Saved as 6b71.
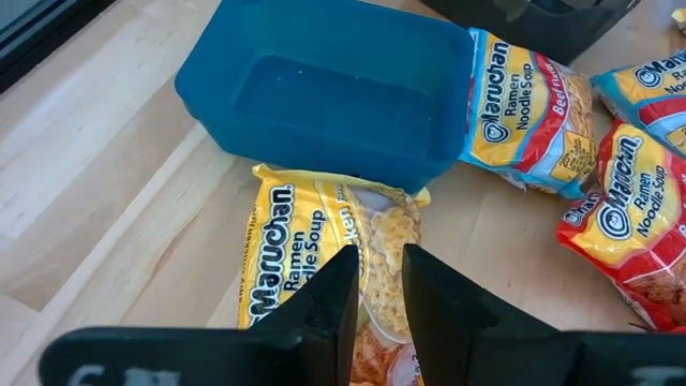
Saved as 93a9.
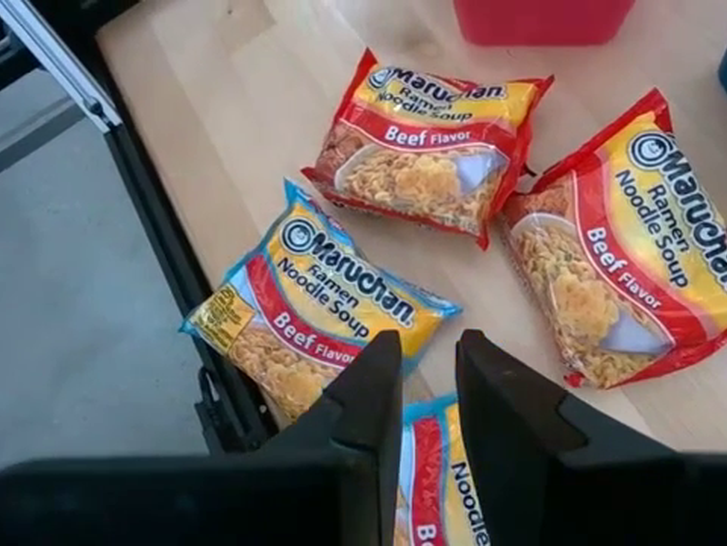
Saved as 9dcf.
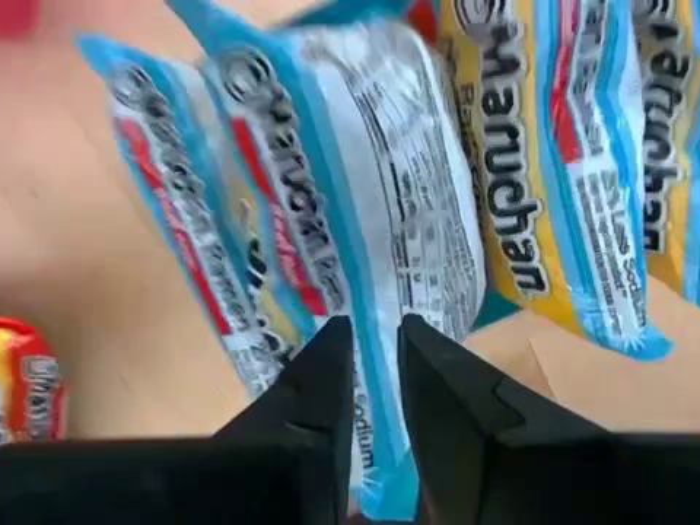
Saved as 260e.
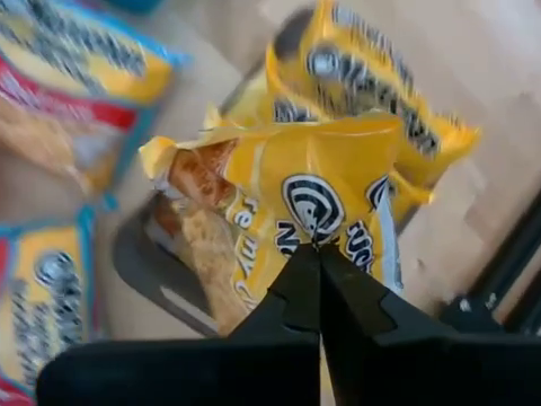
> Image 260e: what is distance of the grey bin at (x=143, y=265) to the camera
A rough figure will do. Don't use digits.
twenty-eight centimetres
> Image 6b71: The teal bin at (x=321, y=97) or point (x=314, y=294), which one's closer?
point (x=314, y=294)
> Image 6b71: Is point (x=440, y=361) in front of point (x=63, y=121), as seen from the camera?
yes
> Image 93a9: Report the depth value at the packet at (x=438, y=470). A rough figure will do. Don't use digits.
twenty-five centimetres
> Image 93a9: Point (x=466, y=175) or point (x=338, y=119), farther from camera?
point (x=338, y=119)
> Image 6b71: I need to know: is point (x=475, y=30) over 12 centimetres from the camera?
yes
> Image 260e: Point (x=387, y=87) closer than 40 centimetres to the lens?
yes
